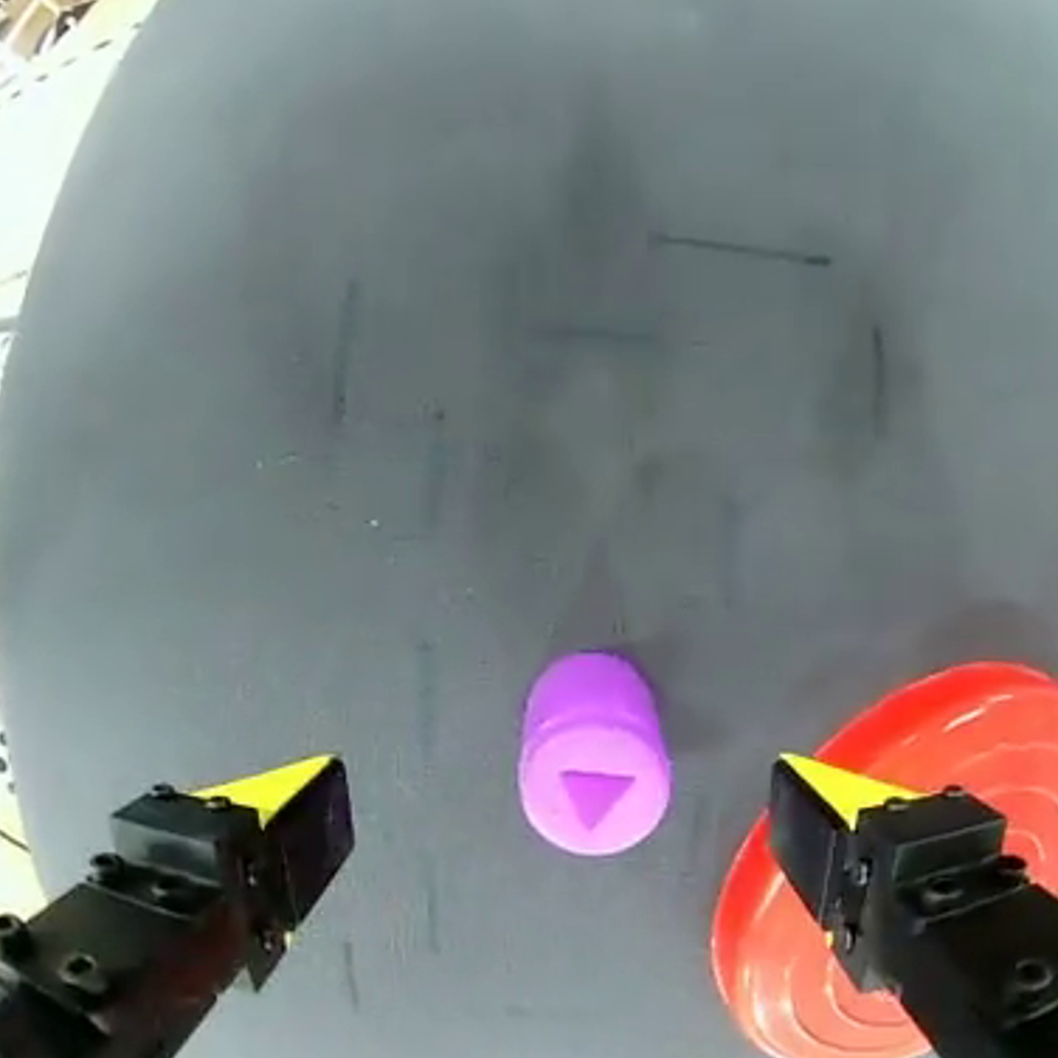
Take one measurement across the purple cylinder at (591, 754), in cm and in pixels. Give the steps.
True span ≈ 2.7 cm
Edge pixels: (521, 754), (665, 754)
Span in pixels = 665 − 521 = 144 px
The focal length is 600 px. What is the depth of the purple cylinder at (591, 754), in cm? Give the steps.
Distance = focal length × true span / span in pixels = 600 × 2.7 / 144 = 11.2 cm
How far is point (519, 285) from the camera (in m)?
0.154
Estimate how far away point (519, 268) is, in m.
0.154
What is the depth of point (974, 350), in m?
0.151
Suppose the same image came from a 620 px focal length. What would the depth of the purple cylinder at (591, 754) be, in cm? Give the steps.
Distance = focal length × true span / span in pixels = 620 × 2.7 / 144 = 11.6 cm
